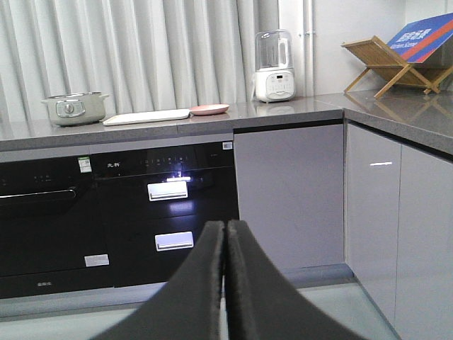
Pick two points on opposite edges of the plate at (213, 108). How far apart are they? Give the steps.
Actual size ≈ 17.7 cm
Edges: (190, 111), (228, 107)
Size in the image = √((228 - 190)² + (111 - 107)²) = 38 px
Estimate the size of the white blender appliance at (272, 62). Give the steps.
Actual size ≈ 35.1 cm
Edges: (271, 31), (275, 101)
Size in the image = √((275 - 271)² + (101 - 31)²) = 70 px
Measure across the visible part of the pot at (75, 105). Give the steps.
Actual size ≈ 13.5 cm
Edges: (74, 93), (77, 123)
Size in the image = √((77 - 74)² + (123 - 93)²) = 30 px
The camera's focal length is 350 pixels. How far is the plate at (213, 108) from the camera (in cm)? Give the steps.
Distance = focal length × actual size / size in the image = 350 × 17.7 / 38 = 163.0 cm
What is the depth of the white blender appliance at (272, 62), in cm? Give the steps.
Distance = focal length × actual size / size in the image = 350 × 35.1 / 70 = 175.5 cm
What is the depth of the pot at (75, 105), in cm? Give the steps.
Distance = focal length × actual size / size in the image = 350 × 13.5 / 30 = 157.5 cm
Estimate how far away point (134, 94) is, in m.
2.017
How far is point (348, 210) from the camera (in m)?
1.520
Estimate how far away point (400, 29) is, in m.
1.970
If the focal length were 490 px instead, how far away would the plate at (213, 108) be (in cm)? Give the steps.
Distance = focal length × actual size / size in the image = 490 × 17.7 / 38 = 228.2 cm
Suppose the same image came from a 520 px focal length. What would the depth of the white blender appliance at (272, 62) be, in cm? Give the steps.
Distance = focal length × actual size / size in the image = 520 × 35.1 / 70 = 260.7 cm
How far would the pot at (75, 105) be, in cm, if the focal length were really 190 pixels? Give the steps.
Distance = focal length × actual size / size in the image = 190 × 13.5 / 30 = 85.5 cm
